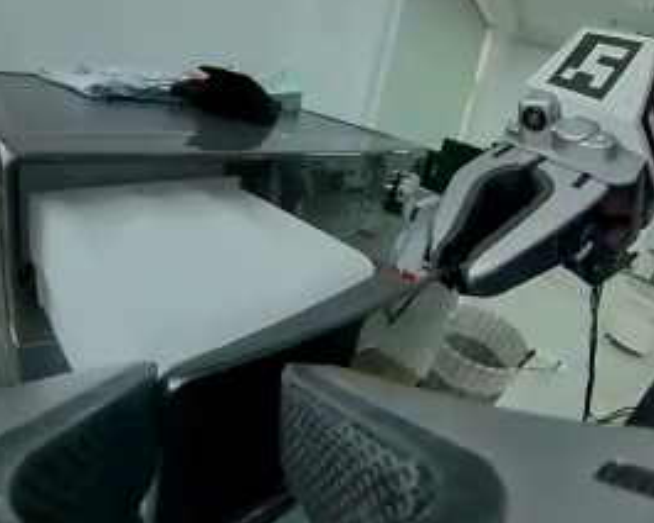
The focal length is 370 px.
1. hey which is further back, the point at (201, 196) or the point at (294, 92)
Between the point at (201, 196) and the point at (294, 92), the greater distance from the camera belongs to the point at (294, 92).
2. the depth at the point at (188, 213) in m?
The scene depth at the point at (188, 213) is 0.211 meters.
3. Find the distance between the point at (450, 18) and the camera. (in m)
Seen from the camera, the point at (450, 18) lies at a depth of 3.153 meters.
